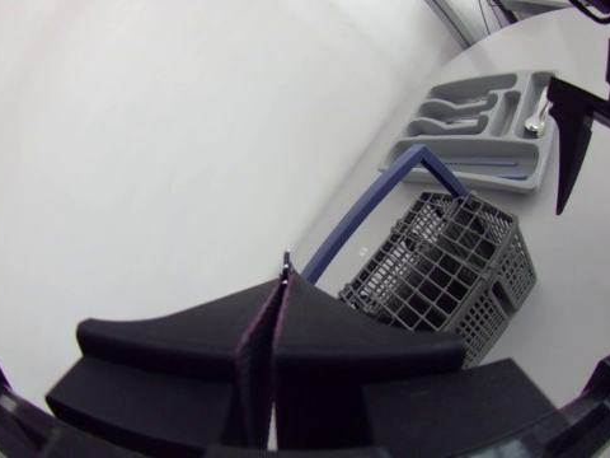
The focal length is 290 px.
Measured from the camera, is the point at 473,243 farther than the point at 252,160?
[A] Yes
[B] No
[B] No

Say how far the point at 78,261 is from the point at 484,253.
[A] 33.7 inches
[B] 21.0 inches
[A] 33.7 inches

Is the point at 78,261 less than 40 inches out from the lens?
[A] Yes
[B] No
[A] Yes

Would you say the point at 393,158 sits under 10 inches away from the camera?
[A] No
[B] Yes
[A] No

